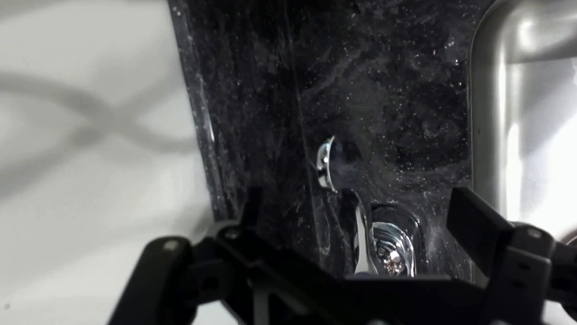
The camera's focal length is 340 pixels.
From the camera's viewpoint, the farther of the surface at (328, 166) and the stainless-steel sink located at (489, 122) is the surface at (328, 166).
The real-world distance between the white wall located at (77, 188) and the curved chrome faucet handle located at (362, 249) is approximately 156 millimeters.
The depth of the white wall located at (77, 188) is 133 millimeters.
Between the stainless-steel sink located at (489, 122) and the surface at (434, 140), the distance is 34 millimeters.
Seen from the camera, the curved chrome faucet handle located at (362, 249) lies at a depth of 212 millimeters.
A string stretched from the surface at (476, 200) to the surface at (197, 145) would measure 135 millimeters.
